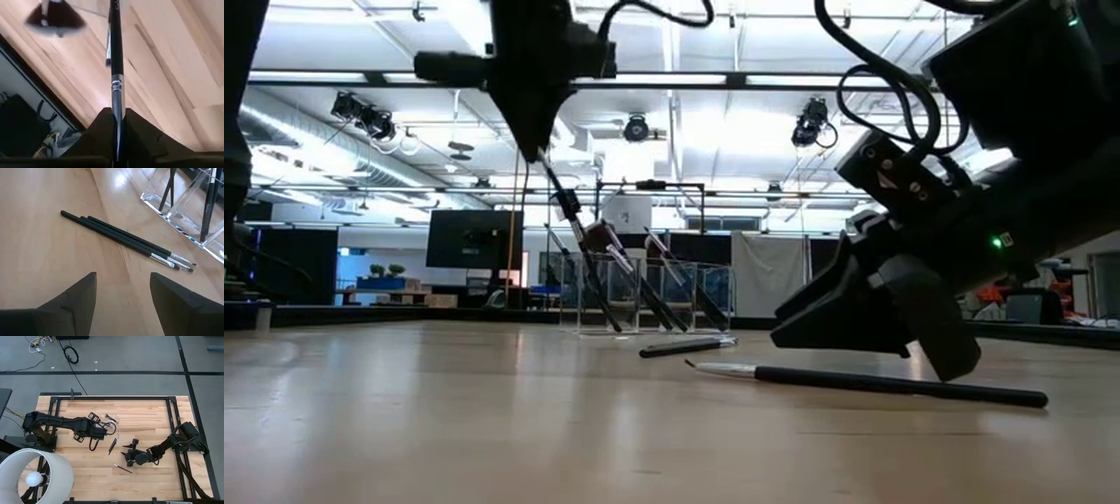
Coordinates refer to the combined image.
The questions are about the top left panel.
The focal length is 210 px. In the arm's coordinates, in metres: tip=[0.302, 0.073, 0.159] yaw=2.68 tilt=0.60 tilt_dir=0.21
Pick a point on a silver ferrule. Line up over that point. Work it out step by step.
Silver ferrule: at (115, 103)
Going straight down, the gripper lands at: (182, 11)
Error right in the image ~ 0.000 m
Error up in the image ~ 0.017 m, ignoring height (the point only appears below the landing spot because of the viewpoint)
Image right, in the arm's axes = (cos(yaw), sin(yaw)) = (cos(2.68), sin(2.68)) = (-0.895, 0.445)
Image up, in the arm's axes = (-sin(yaw), cos(yaw)) = (-0.445, -0.895)
Move = error right * image right + error up * image up = 0.000 * (-0.895, 0.445) + 0.017 * (-0.445, -0.895) = (-0.008, -0.015) m
New position = tip + move = (0.302, 0.073) + (-0.008, -0.015) = (0.294, 0.058) m
Distance to move = sqrt((-0.008)**2 + (-0.015)**2) = 0.017 m
Lined up before moving (within 0.02 m)? 0.017 < 0.02, so yes
